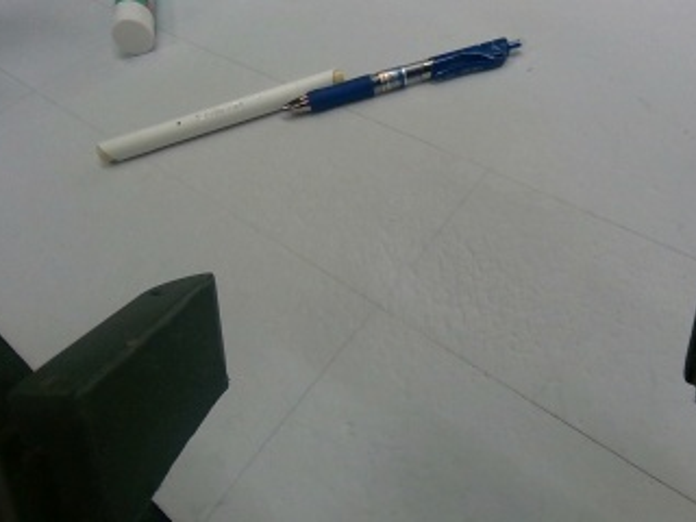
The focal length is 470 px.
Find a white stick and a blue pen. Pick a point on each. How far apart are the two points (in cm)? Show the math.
White stick: pixel (255, 105), depth ~ 28.0 cm
Blue pen: pixel (483, 57), depth ~ 27.8 cm
Difference in the image plane ~ 13.8 cm
Depth difference = 28.0 - 27.8 = 0.2 cm
Distance = sqrt(difference in the image plane**2 + depth difference**2) = sqrt(13.8**2 + 0.2**2) = 13.8 cm
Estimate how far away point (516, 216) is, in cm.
22.2
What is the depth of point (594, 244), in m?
0.21
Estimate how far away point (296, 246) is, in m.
0.23
